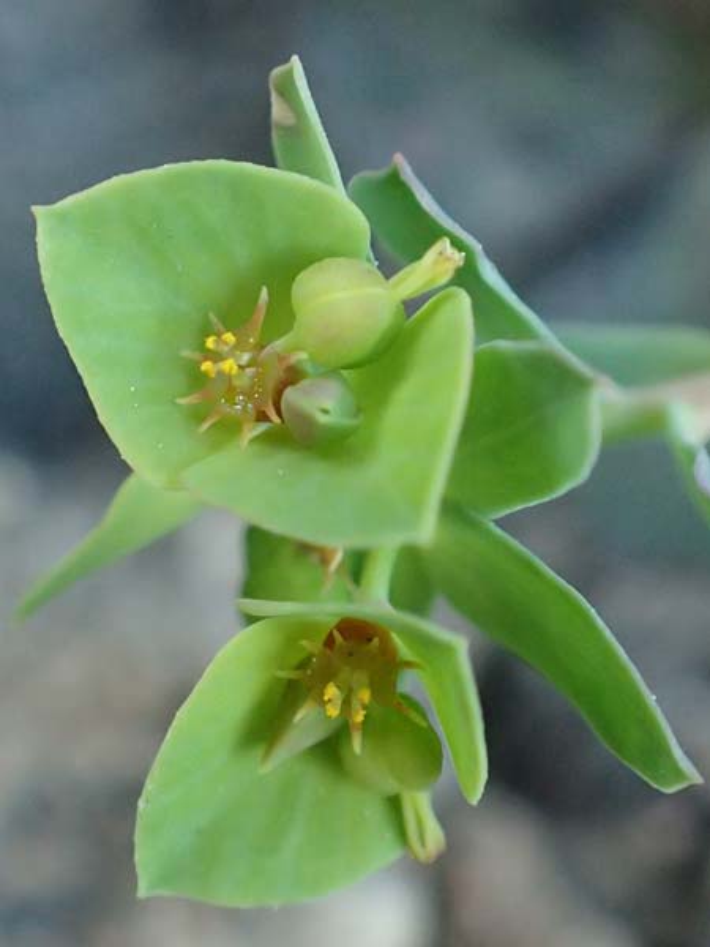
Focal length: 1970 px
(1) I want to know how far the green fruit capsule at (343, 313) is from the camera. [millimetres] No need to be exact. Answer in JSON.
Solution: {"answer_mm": 46}
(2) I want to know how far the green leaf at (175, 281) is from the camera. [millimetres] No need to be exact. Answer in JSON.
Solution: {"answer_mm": 49}
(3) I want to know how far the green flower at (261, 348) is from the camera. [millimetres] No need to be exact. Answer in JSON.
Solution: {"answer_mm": 50}
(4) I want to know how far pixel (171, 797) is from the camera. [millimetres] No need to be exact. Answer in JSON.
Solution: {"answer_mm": 49}
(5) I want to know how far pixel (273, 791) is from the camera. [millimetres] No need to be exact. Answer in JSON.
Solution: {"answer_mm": 52}
